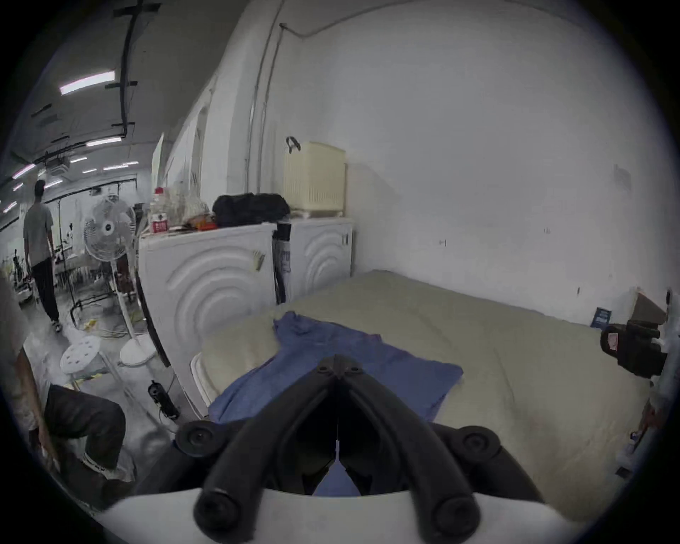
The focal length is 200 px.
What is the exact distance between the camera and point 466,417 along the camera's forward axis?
0.313m

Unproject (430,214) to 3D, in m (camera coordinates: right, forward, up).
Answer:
(0.544, 1.114, 0.356)

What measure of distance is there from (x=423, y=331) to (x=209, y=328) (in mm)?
794

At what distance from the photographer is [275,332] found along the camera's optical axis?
23.87 inches

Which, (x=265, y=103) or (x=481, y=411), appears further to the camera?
(x=265, y=103)

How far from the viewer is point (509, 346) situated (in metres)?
0.524

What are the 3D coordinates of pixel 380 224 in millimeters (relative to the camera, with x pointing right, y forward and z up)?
(272, 1328, 328)

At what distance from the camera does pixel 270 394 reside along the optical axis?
0.380 metres

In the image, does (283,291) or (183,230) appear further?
(283,291)

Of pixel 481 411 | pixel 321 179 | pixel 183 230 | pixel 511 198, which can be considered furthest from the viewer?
pixel 321 179

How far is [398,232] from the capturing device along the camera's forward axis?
1.263m

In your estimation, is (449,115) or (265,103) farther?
(265,103)

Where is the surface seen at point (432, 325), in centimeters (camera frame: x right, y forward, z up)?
(34.5, 68.8, -19.6)

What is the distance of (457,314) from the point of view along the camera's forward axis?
77.6cm

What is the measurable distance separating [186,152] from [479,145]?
3.055 m

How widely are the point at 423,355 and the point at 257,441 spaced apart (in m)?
0.588

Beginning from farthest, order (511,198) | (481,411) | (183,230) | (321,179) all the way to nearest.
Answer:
(321,179)
(511,198)
(183,230)
(481,411)

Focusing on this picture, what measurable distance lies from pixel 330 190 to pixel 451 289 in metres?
1.005

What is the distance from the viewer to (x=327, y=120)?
4.391 feet

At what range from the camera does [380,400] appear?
6.7 cm

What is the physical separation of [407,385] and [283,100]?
2271 millimetres

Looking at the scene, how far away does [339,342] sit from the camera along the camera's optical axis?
58.3cm

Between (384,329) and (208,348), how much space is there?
1.905ft
